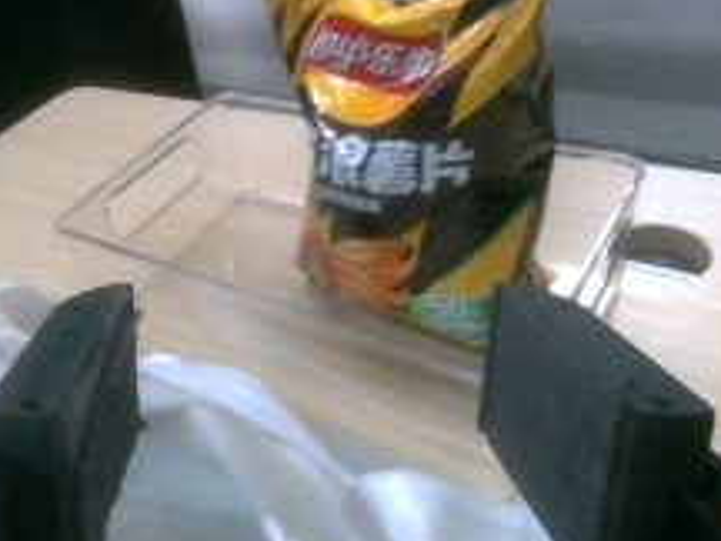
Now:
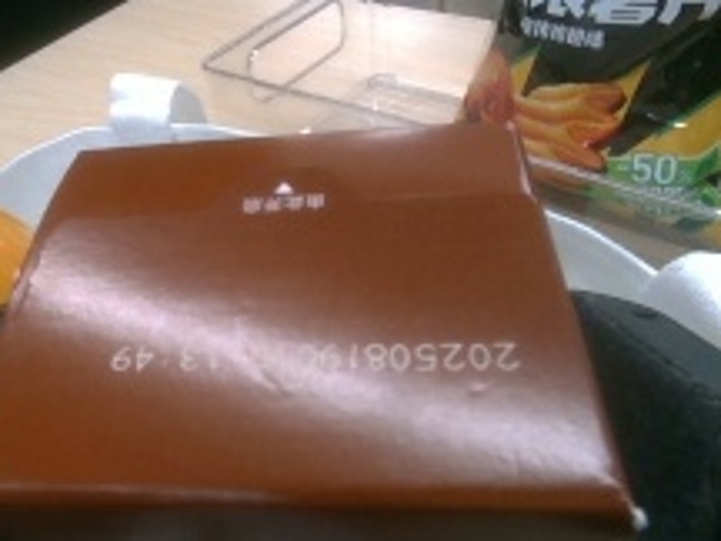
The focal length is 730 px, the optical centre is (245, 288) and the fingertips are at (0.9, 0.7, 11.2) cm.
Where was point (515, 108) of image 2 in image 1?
[329, 255]
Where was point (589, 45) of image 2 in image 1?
[369, 210]
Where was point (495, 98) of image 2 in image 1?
[316, 242]
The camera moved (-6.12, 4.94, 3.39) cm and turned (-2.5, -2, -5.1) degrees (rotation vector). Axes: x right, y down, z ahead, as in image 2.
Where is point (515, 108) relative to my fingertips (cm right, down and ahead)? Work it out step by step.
Match in image 1: (329, 255)
Lens distortion: small
Without the rotation = (329, 255) rotated by (2.5, 2, 5.1) degrees = (359, 232)
Shift in x = 359 - 515 = -156 px
Pixels from centre = 359 - 245 = 114 px
Depth = (focal length · move right - pixels from centre · move ahead) / shift = (730 · (-6.12) - 114 · 3.39) / (-156) = (-4467.6 - 386.46) / (-156) = -4854.06 / (-156) = 31.1 cm
Right of the camera = (x - centre x) · depth / focal length = (515 - 245) · 31.1 / 730 = 11.5 cm
Down from the camera = (y - centre y) · depth / focal length = (108 - 288) · 31.1 / 730 = -7.7 cm
Offset = (right, down, depth) - fingertips = (11.5, -7.7, 31.1) - (0.9, 0.7, 11.2) = (10.6, -8.4, 19.9) cm
Would closing now pinch that exact spot? no
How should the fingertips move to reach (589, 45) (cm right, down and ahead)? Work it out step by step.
Match in image 1: (369, 210)
Lens distortion: small
Without the rotation = (369, 210) rotated by (2.5, 2, 5.1) degrees = (404, 190)
Shift in x = 404 - 589 = -185 px
Pixels from centre = 404 - 245 = 159 px
Depth = (focal length · move right - pixels from centre · move ahead) / shift = (730 · (-6.12) - 159 · 3.39) / (-185) = (-4467.6 - 539.01) / (-185) = -5006.61 / (-185) = 27.1 cm
Right of the camera ≈ 12.9 cm
Down from the camera ≈ -9.1 cm
Offset = (right, down, depth) - fingertips = (12.9, -9.1, 27.1) - (0.9, 0.7, 11.2) = (12.0, -9.8, 15.9) cm
Would closing now pinch that exact spot? no
